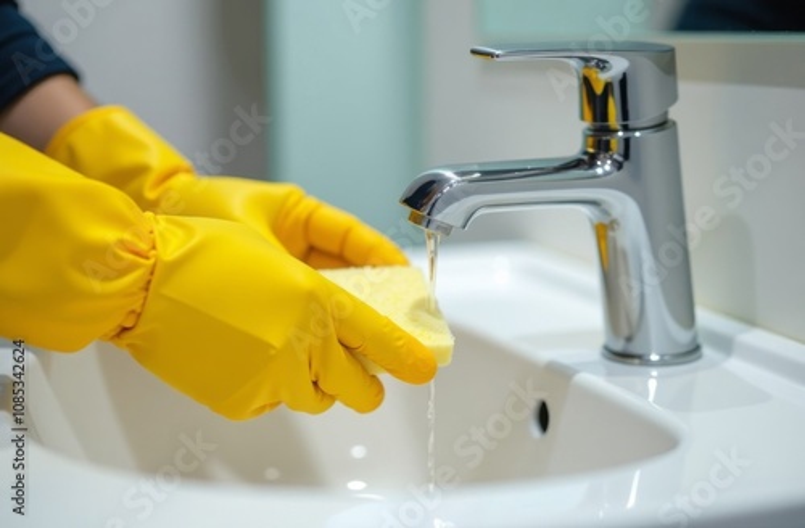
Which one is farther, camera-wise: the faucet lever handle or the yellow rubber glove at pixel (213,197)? the yellow rubber glove
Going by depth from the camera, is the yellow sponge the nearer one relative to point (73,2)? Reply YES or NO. YES
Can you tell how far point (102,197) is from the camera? 72.6 cm
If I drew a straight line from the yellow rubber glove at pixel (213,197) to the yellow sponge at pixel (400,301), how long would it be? 16.2 cm
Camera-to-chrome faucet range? 80.9 cm
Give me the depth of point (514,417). 86.5 cm
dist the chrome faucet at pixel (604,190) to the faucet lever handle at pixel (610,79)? 5.7 cm
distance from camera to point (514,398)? 86.7 cm
